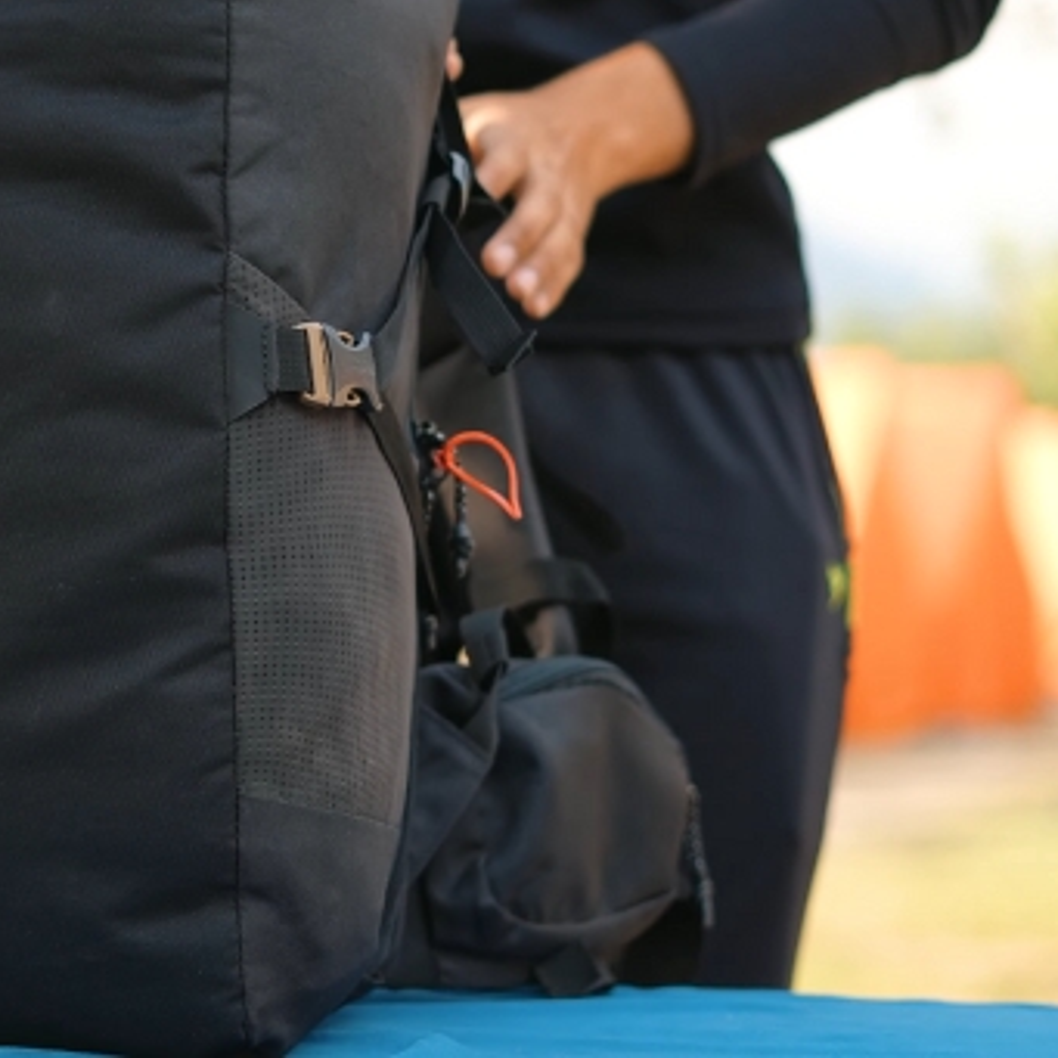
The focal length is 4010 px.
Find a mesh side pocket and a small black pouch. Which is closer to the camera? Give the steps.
Mesh side pocket: pixel (318, 600), depth ≈ 152.7 cm
Small black pouch: pixel (544, 817), depth ≈ 168.6 cm
Depths: 152.7 < 168.6
Answer: mesh side pocket
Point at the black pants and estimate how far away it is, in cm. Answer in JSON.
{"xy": [715, 597], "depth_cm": 189.8}
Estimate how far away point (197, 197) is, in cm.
151.7
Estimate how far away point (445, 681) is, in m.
1.710
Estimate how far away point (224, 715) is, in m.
1.504
